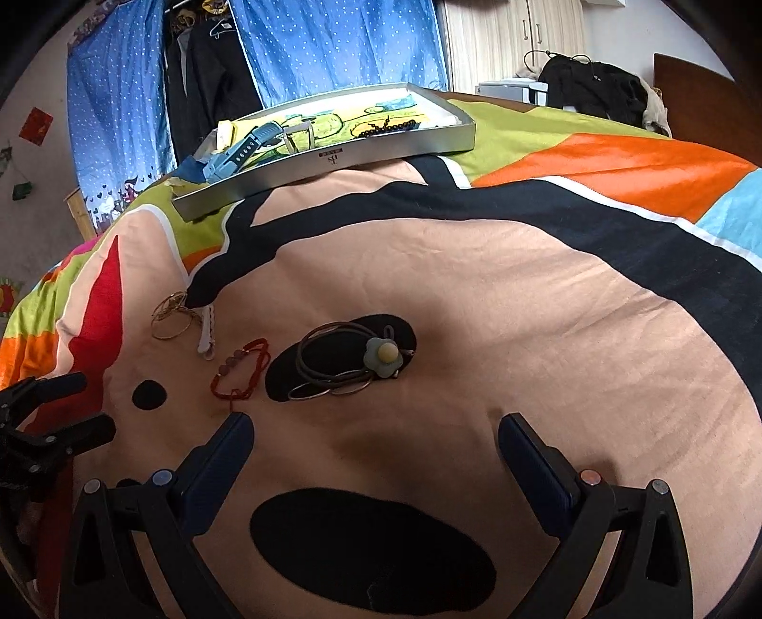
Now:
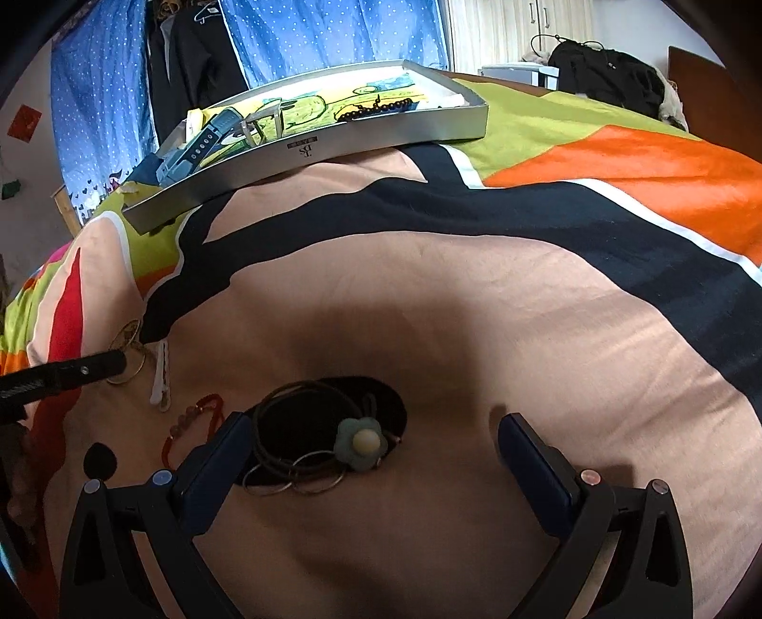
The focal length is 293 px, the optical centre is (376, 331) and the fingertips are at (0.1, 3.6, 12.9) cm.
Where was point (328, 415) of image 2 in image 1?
[357, 343]
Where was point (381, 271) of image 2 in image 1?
[395, 245]
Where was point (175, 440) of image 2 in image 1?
[223, 376]
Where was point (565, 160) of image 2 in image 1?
[537, 163]
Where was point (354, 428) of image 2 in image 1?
[379, 342]
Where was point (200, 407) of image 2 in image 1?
[246, 350]
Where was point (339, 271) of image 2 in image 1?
[363, 245]
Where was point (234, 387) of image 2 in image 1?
[278, 332]
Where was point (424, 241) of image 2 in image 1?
[426, 224]
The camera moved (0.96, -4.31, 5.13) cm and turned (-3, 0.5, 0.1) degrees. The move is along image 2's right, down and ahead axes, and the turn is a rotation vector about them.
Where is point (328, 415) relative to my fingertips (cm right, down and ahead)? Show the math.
Same point in image 1: (357, 343)
Lens distortion: small
Without the rotation = (357, 343) rotated by (3, -0.5, -0.1) degrees = (354, 328)
Parallax in y = 328 - 415 = -87 px
Pixels from centre = 328 - 331 = -3 px
Depth = (focal length × move down - pixels from centre × move ahead) / parallax = (293 × (-4.31) - (-3) × 5.13) / (-87) = (-1262.83 - (-15.39)) / (-87) = -1247.44 / (-87) = 14.3 cm
Right of the camera ≈ -2.4 cm
Down from the camera ≈ 4.3 cm
From the fingertips = (right, down, depth) - fingertips = (-2.4, 4.3, 14.3) - (0.1, 3.6, 12.9) = (-2.5, 0.7, 1.4) cm
Would the fingertips close on that exact spot? maybe
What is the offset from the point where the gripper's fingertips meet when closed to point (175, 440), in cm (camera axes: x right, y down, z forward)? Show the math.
Same point in image 1: (223, 376)
Lens distortion: too large to triangulate
Depth ≈ 14.0 cm
Right of the camera ≈ -12.3 cm
Down from the camera ≈ 6.7 cm
From the fingertips = (right, down, depth) - fingertips = (-12.3, 6.7, 14.0) - (0.1, 3.6, 12.9) = (-12.4, 3.1, 1.1) cm
Would the fingertips close on that exact spot? no
